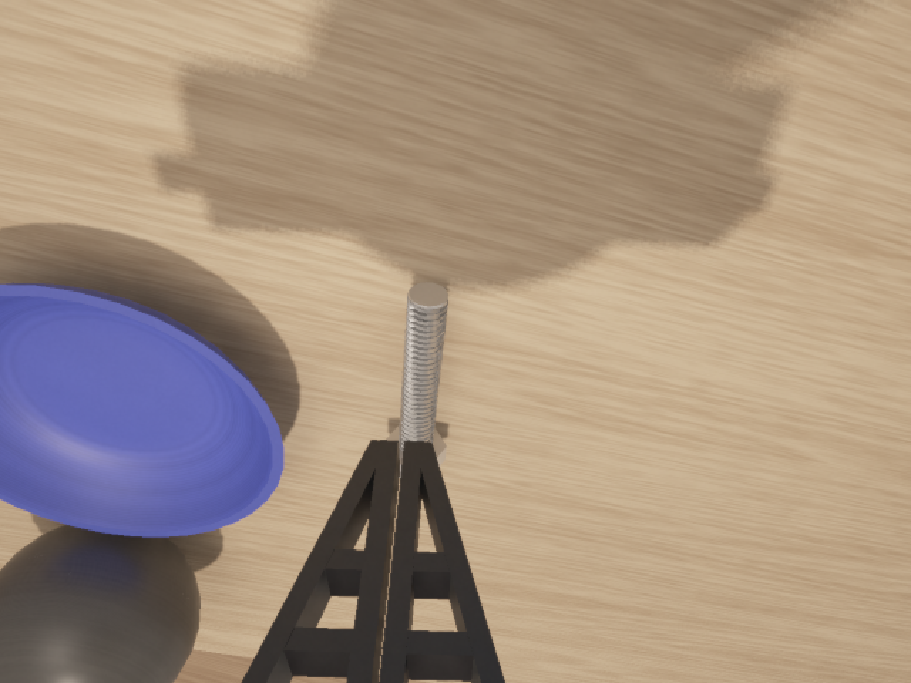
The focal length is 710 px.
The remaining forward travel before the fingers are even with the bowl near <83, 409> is 5.5 centimeters.
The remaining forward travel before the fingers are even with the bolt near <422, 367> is 4.7 centimeters.
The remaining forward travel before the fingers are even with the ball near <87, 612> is 1.5 centimeters.
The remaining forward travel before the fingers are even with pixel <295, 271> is 5.9 centimeters.
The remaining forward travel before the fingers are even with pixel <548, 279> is 5.9 centimeters.
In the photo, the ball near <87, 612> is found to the left of the gripper.
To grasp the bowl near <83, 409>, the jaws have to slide left.
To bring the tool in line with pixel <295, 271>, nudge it left.
